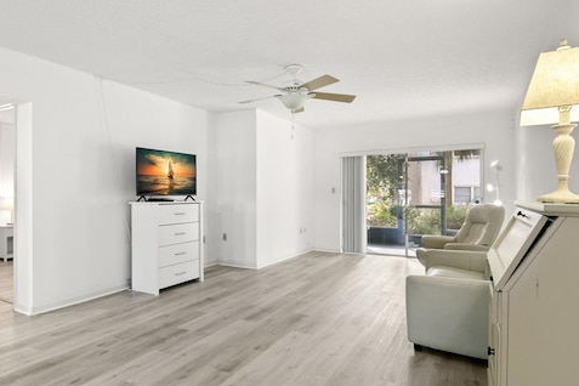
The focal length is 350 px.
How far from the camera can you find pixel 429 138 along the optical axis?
612cm

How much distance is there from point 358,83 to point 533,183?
212cm

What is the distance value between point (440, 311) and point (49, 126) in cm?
390

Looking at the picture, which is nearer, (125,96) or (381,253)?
(125,96)

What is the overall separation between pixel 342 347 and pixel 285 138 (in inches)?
165

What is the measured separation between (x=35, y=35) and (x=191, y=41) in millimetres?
1270

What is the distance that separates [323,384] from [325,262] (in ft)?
12.3

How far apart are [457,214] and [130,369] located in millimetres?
5670

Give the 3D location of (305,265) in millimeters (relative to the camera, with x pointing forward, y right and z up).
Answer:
(5746, 243, -1160)

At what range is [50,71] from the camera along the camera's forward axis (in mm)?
3463

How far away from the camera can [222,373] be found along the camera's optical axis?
2.32 m

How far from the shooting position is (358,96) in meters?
4.69

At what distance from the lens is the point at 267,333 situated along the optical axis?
298 cm

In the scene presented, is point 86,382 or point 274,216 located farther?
point 274,216

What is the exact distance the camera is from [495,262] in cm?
181

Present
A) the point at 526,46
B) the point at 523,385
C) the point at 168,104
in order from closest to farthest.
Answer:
the point at 523,385
the point at 526,46
the point at 168,104

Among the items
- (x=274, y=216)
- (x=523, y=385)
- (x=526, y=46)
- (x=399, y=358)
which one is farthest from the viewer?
(x=274, y=216)

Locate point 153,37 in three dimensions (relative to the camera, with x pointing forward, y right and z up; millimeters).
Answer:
(2856, -1128, 1291)

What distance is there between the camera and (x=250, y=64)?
3.47 meters

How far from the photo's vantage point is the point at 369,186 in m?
7.11

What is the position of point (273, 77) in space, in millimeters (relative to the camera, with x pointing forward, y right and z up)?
(3839, -179, 1270)

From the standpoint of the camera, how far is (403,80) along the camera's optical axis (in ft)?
13.4

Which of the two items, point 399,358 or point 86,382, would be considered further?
point 399,358
